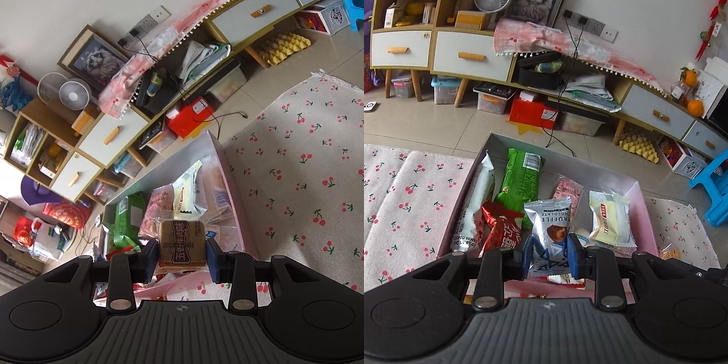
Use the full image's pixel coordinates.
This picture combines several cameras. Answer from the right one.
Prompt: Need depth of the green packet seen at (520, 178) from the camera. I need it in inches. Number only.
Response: 9.9

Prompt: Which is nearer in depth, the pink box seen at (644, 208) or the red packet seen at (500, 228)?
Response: red packet

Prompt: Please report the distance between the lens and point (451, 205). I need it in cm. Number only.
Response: 24.8

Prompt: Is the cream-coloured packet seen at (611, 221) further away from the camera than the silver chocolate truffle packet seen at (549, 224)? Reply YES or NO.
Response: YES.

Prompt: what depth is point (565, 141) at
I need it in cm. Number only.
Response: 103.5

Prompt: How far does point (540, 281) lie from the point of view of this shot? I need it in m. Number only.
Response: 0.182

